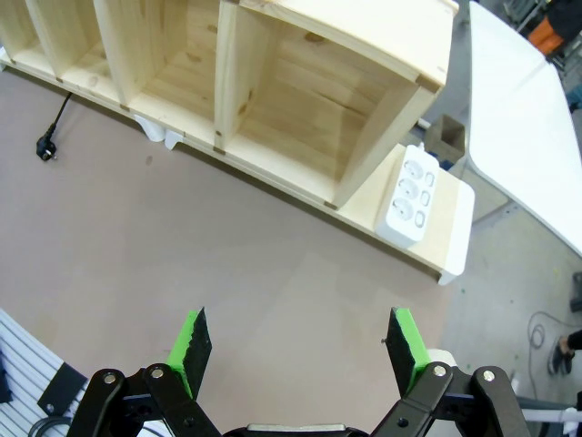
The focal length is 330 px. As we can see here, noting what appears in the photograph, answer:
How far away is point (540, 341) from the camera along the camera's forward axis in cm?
162.7

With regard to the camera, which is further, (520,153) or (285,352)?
(520,153)

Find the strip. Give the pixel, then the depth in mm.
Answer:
(411, 190), 504 mm

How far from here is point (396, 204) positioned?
0.487 meters

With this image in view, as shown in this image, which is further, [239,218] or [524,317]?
[524,317]

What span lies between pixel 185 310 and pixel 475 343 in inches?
64.76

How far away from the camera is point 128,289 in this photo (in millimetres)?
446

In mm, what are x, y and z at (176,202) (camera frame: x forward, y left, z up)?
(510, 185, 38)

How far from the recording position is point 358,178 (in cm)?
41.0

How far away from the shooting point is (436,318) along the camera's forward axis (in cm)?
53.6

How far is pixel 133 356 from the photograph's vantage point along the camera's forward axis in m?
0.413

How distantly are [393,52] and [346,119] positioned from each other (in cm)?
31.2

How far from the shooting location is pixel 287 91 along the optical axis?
0.545 m

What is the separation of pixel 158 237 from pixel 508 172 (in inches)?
33.32

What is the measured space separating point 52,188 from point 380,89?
1.899 ft

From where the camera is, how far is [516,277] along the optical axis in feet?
5.720

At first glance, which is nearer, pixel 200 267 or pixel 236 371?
pixel 236 371

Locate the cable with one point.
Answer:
(52, 129)

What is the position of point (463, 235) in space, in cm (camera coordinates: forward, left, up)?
(54.4, -31.2, -1.6)
